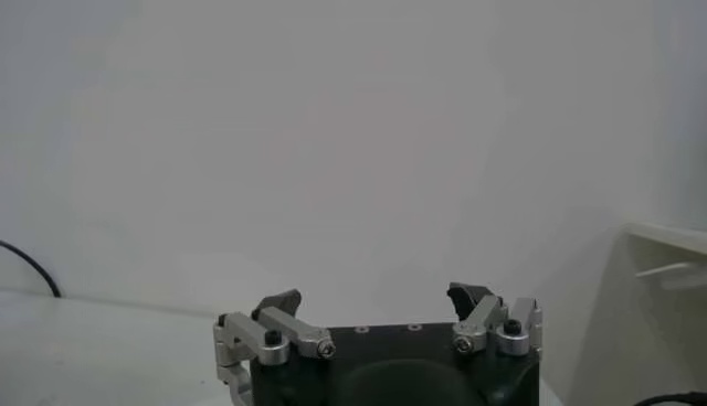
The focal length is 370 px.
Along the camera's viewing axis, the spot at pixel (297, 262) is 534 mm out.
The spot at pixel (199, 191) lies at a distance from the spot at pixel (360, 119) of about 253 mm.
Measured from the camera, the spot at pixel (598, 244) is 510 mm away.
